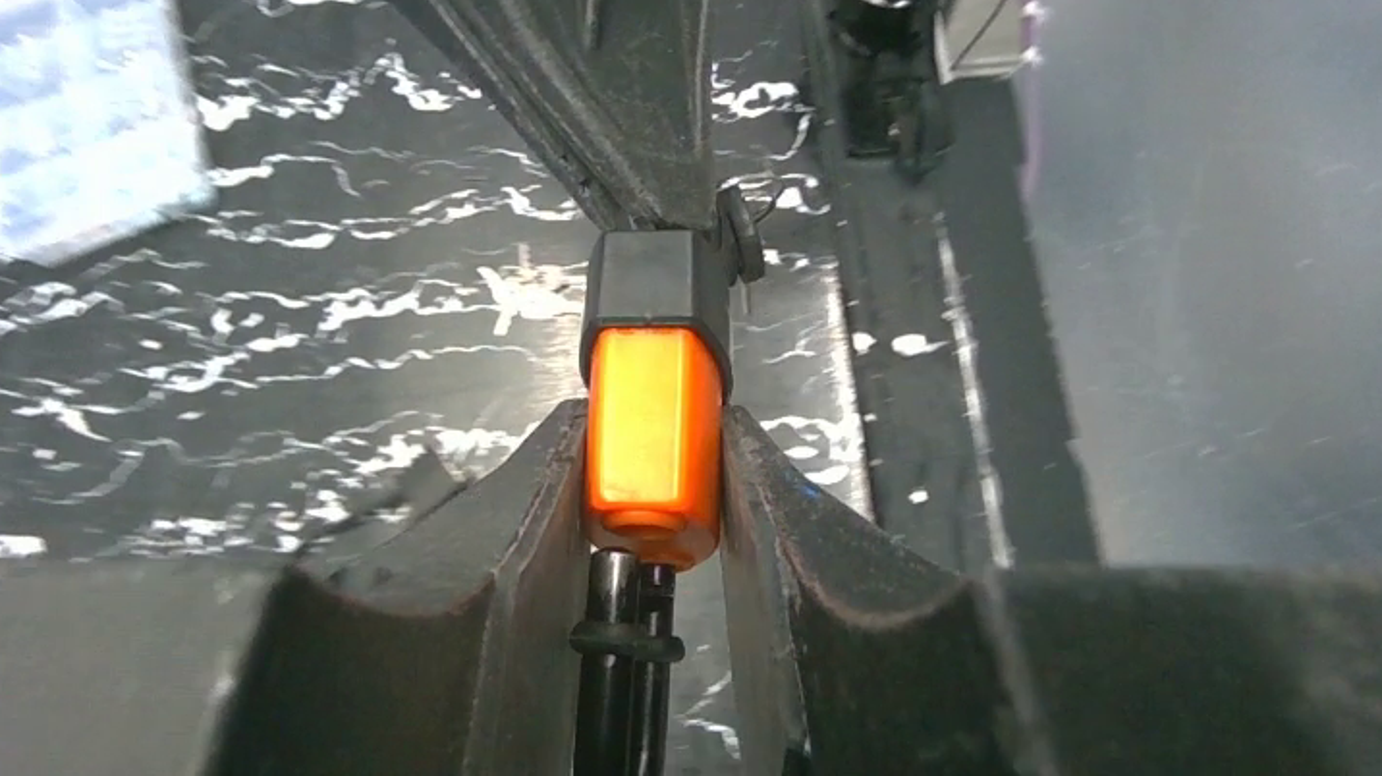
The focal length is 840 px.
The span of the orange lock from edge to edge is 18 millimeters.
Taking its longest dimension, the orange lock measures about 31 millimeters.
